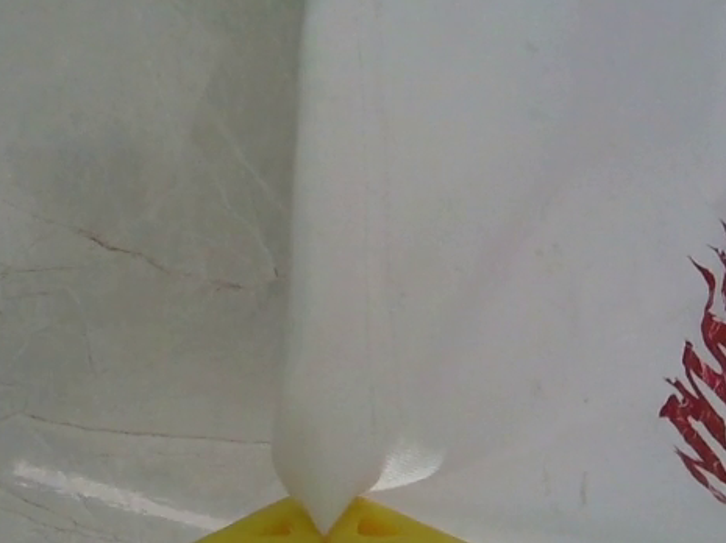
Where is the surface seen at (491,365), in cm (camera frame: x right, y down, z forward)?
(4.5, 3.3, 21.7)

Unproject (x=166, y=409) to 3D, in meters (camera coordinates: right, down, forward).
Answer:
(-0.058, 0.041, 0.177)

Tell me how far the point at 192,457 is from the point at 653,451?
182 millimetres

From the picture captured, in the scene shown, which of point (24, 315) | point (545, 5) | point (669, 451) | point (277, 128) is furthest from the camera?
point (669, 451)

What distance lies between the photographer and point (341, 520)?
0.079 metres

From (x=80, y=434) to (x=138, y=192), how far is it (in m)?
0.071

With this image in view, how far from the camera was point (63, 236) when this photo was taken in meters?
0.160

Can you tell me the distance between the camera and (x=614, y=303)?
234 millimetres

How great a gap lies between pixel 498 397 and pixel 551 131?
0.094m

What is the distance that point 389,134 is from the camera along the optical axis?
0.194 meters

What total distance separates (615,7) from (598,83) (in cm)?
2.7

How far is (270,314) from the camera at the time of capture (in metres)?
0.187

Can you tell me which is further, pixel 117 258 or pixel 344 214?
pixel 344 214

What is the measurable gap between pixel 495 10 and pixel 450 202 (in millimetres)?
63

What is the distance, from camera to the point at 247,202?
179mm

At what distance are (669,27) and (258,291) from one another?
176mm

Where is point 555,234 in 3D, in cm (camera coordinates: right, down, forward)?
(6.8, -1.3, 22.2)

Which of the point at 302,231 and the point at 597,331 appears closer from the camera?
the point at 302,231

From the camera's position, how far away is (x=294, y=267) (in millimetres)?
186

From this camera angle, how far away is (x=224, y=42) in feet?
0.560

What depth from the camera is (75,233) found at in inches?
6.34

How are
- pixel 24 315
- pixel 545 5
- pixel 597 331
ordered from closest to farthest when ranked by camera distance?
pixel 24 315, pixel 545 5, pixel 597 331
